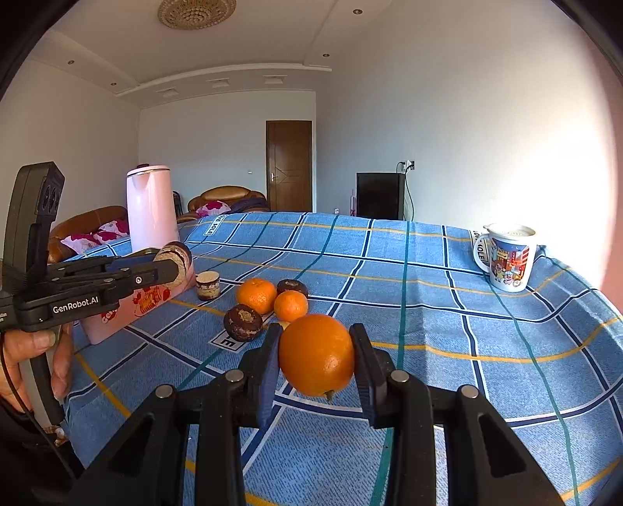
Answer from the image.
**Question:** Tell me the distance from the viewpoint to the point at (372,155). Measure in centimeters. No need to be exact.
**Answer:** I'd estimate 218 cm.

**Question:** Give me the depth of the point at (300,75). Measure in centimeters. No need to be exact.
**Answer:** 305 cm from the camera.

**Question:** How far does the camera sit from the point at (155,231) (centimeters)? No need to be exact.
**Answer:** The depth is 47 cm.

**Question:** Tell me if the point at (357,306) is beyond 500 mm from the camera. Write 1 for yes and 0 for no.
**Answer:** 0

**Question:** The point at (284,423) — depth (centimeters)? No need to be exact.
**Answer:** Close to 13 cm.

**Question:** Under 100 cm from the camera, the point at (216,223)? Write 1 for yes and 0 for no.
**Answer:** 1

